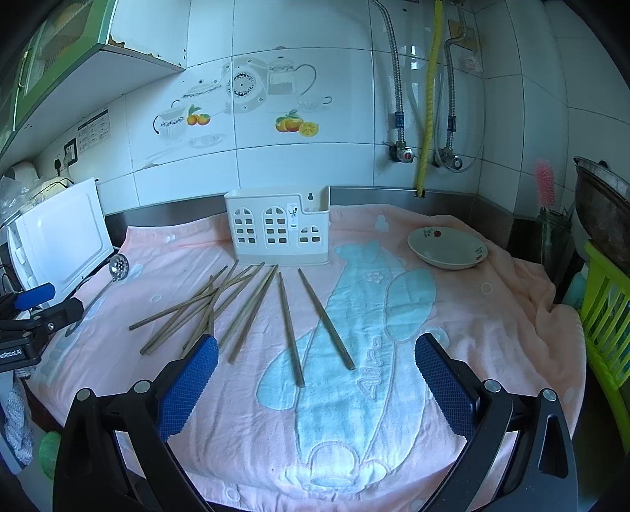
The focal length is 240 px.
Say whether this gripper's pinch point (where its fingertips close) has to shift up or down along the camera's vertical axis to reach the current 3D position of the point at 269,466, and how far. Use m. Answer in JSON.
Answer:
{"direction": "down", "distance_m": 0.147}

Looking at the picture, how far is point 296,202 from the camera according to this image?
0.409 metres

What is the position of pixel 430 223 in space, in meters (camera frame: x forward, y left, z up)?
(0.552, -0.292, 0.112)

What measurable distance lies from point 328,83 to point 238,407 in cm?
62.2

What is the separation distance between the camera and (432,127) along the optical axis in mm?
454

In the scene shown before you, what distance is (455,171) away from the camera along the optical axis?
49.7 cm

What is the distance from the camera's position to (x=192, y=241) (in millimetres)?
556

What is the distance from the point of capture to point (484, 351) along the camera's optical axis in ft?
0.815

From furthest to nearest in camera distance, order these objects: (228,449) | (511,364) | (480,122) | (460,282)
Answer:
(480,122), (460,282), (511,364), (228,449)

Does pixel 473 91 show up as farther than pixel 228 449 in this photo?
Yes

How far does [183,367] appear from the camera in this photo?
7.6 centimetres

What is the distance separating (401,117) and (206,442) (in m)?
0.654

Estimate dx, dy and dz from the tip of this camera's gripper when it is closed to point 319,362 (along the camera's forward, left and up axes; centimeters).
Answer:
(14.8, -0.5, -7.7)

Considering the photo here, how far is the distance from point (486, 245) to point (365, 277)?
303 millimetres

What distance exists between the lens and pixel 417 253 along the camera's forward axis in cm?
45.5

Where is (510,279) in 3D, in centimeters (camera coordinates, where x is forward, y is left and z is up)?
(34.3, -36.8, -2.1)

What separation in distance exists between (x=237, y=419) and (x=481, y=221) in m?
0.691

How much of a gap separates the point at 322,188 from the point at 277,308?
0.799 feet

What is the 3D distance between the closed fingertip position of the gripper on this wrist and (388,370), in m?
0.180

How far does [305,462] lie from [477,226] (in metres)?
0.672

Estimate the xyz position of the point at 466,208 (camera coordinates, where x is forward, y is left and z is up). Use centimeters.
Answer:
(56.5, -42.6, 16.7)

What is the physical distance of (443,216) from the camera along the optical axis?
0.551 metres

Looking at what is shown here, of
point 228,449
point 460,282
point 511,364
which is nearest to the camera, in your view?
point 228,449

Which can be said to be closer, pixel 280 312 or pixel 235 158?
pixel 280 312

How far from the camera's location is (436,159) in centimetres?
51.1

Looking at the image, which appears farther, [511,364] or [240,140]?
[240,140]

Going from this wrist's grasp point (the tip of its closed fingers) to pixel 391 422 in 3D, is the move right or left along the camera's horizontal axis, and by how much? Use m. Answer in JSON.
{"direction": "right", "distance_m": 0.078}
